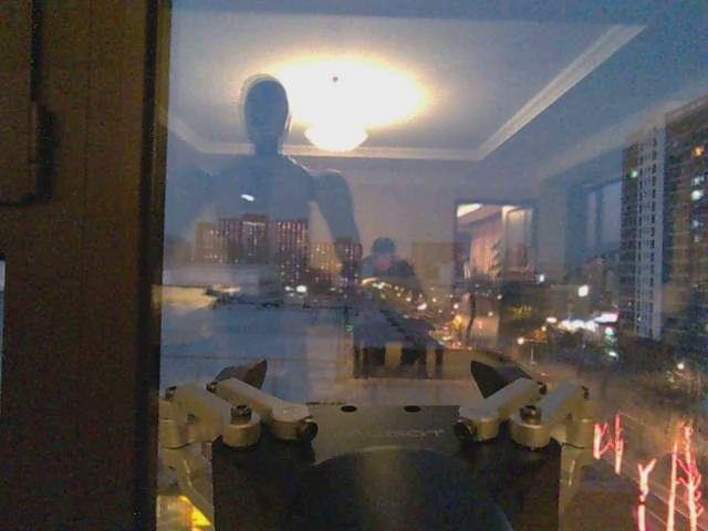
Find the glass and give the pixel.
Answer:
(365,221)

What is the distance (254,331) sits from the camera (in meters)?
0.514
